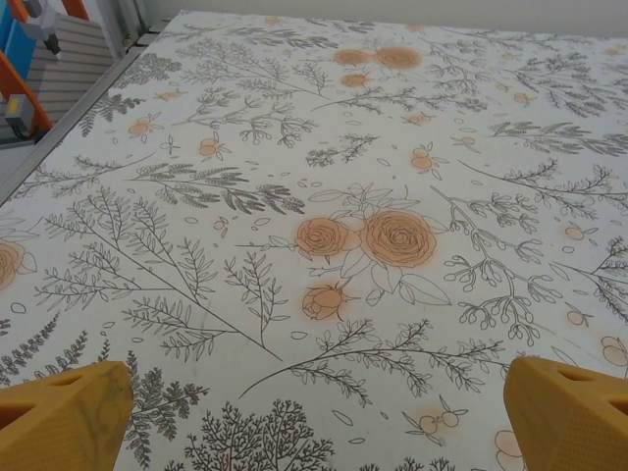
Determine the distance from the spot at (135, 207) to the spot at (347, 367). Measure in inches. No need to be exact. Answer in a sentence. The 3D distance between the spot at (135, 207) and the spot at (347, 367) comes to 6 inches.
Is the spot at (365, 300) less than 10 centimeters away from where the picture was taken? No
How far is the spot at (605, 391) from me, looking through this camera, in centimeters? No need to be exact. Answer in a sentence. The range from the camera to the spot at (605, 391) is 7 centimeters.
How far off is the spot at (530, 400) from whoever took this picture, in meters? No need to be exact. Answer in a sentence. The spot at (530, 400) sits 0.09 meters from the camera.
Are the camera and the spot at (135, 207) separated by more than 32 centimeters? No
